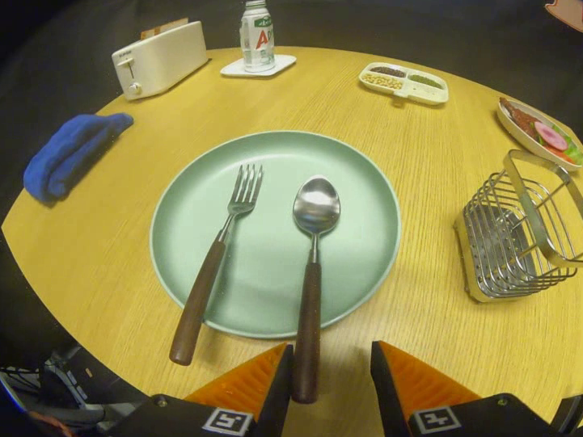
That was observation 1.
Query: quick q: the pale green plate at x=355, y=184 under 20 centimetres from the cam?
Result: No.
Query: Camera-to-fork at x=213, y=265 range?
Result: The scene depth at the fork at x=213, y=265 is 17.9 centimetres.
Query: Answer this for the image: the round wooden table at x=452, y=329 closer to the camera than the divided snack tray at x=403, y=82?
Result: Yes.
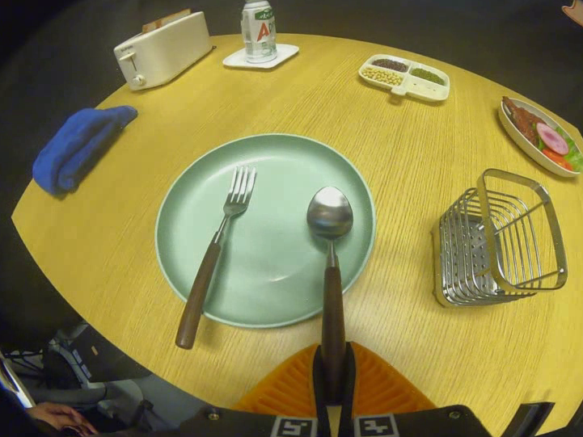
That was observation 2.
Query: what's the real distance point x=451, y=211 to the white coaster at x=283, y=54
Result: The 3D distance between point x=451, y=211 and the white coaster at x=283, y=54 comes to 47.9 centimetres.
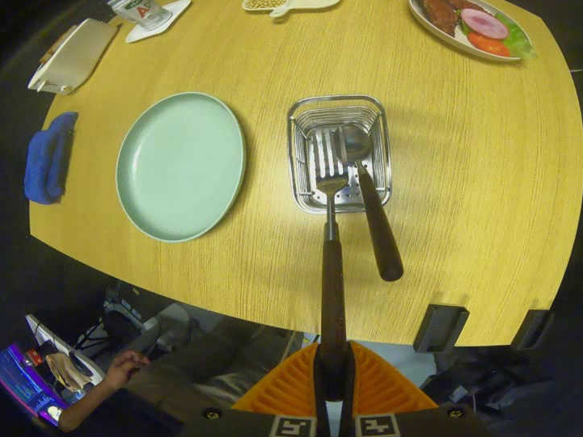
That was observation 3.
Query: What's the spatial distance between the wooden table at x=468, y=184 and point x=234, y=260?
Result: Going straight from the wooden table at x=468, y=184 to point x=234, y=260 covers 30.1 centimetres.
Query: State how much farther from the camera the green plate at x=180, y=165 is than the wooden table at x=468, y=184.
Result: The depth of the green plate at x=180, y=165 exceeds that of the wooden table at x=468, y=184 by 7.8 centimetres.
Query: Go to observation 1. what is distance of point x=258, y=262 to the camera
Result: The photo places point x=258, y=262 at a depth of 20.8 centimetres.
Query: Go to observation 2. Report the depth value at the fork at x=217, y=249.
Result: Seen from the camera, the fork at x=217, y=249 lies at a depth of 22.3 centimetres.
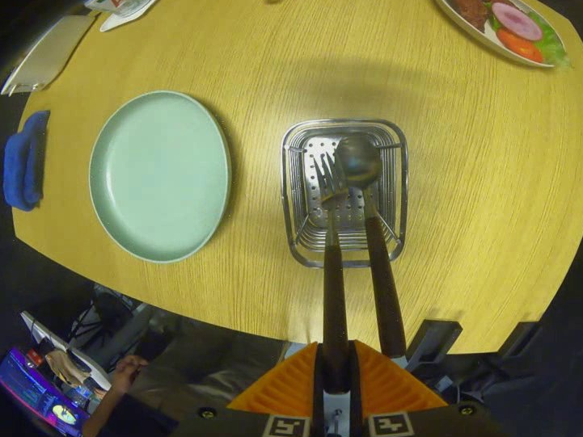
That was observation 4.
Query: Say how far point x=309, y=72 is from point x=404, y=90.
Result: Measured point to point, point x=309, y=72 and point x=404, y=90 are 9.5 centimetres apart.
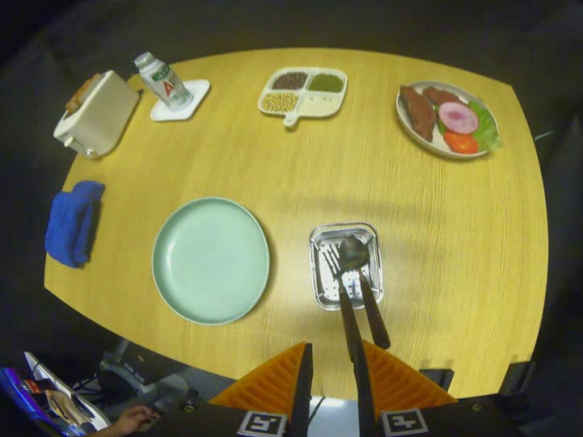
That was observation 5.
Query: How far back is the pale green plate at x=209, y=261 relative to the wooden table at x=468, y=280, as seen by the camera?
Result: The depth offset of the pale green plate at x=209, y=261 relative to the wooden table at x=468, y=280 is 8.7 centimetres.
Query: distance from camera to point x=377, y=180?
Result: The distance between the lens and point x=377, y=180 is 38.9 centimetres.
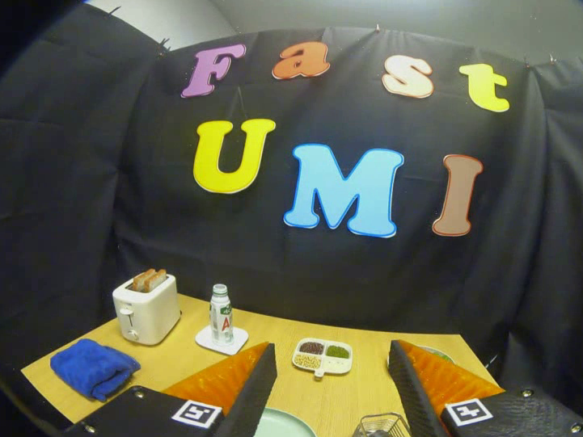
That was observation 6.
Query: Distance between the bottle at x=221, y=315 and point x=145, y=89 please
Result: The distance of the bottle at x=221, y=315 from point x=145, y=89 is about 130.2 centimetres.
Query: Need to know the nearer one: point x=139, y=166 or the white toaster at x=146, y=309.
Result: For point x=139, y=166 versus the white toaster at x=146, y=309, closer to the camera is the white toaster at x=146, y=309.
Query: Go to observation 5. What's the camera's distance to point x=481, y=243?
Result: Measured from the camera, point x=481, y=243 is 32.4 centimetres away.
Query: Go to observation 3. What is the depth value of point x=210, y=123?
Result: Along the camera's viewing axis, point x=210, y=123 is 30.9 centimetres out.
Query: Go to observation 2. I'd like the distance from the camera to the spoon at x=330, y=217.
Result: The range from the camera to the spoon at x=330, y=217 is 21.7 centimetres.
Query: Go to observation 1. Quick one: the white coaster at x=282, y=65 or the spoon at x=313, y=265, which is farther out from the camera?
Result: Depth comparison of the spoon at x=313, y=265 and the white coaster at x=282, y=65: the farther is the white coaster.
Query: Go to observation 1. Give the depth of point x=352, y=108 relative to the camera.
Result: Point x=352, y=108 has a depth from the camera of 34.5 centimetres.
